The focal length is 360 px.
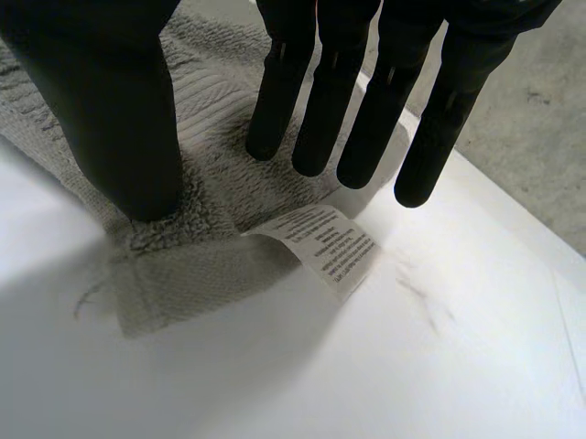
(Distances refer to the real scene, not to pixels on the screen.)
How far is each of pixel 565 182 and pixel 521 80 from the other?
142mm

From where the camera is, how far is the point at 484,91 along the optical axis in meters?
0.468

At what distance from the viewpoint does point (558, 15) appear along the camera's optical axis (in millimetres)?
408

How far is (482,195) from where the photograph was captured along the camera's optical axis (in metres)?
0.414

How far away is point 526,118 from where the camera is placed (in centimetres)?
45.5

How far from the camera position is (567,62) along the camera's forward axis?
41.8cm

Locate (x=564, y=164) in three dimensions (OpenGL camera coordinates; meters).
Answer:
(0.346, 0.066, -0.450)

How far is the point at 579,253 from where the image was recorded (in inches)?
18.32

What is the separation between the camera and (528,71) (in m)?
0.438

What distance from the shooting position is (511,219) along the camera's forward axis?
0.410 m

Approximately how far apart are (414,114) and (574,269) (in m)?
0.275

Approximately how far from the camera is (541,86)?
0.437 metres

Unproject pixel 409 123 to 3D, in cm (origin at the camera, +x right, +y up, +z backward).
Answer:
(15.7, 12.3, -47.3)

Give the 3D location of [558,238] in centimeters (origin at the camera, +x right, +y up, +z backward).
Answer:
(35.6, -2.9, -47.2)
